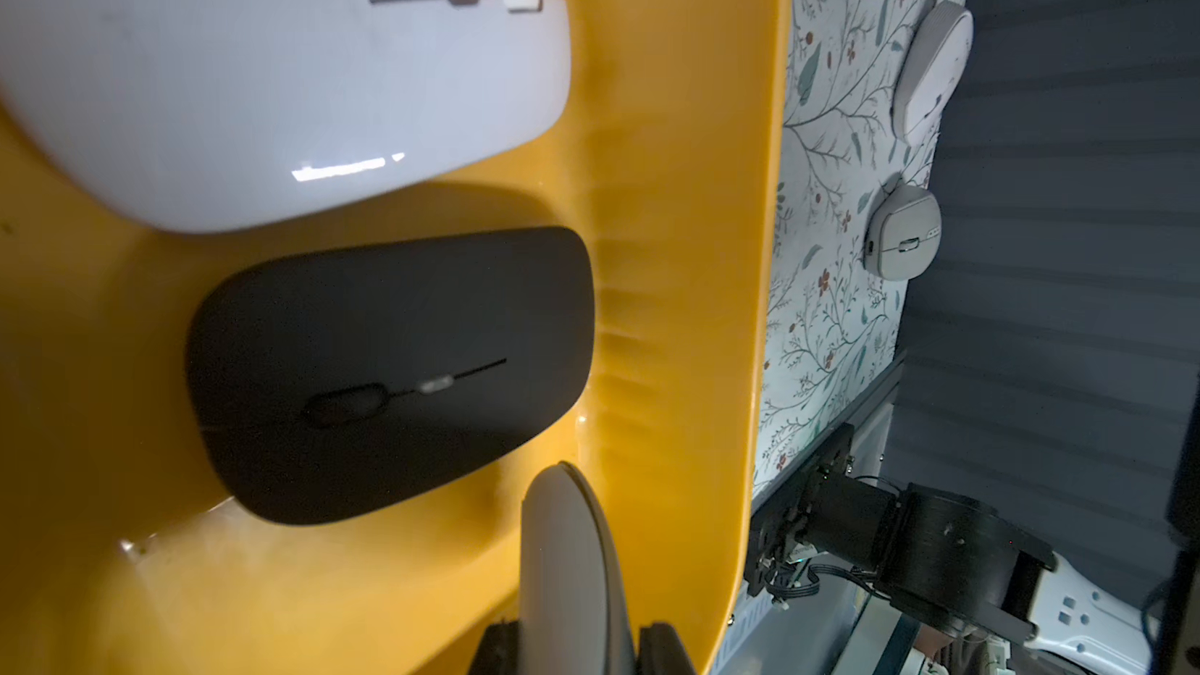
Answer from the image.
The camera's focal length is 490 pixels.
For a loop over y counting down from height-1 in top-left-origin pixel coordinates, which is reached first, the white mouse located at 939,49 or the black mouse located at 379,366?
The black mouse
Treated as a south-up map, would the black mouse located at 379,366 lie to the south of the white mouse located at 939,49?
No
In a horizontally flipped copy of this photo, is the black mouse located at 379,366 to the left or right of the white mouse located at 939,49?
Right
